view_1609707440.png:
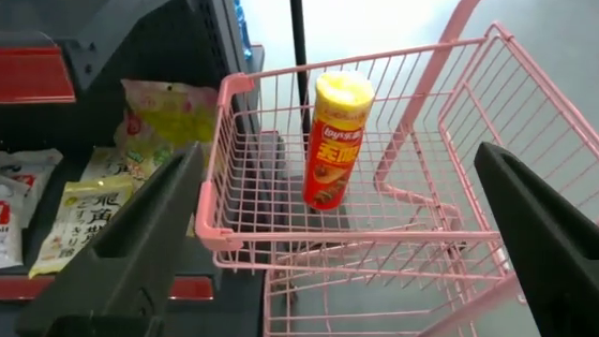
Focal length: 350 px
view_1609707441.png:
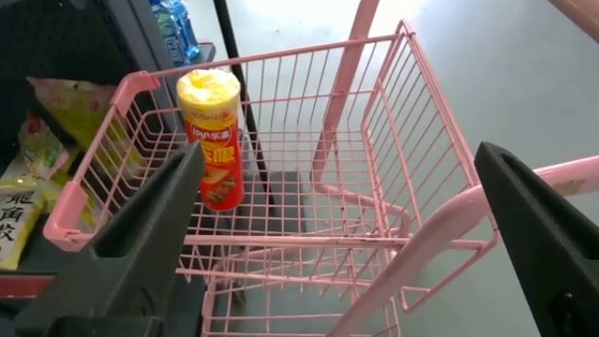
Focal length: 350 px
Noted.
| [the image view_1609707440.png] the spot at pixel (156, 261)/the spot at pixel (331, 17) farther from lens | the spot at pixel (331, 17) |
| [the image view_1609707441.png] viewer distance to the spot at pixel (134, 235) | 9 cm |
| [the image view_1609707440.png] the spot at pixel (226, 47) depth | 54 cm |
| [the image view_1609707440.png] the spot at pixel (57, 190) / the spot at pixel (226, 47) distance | 39 cm |
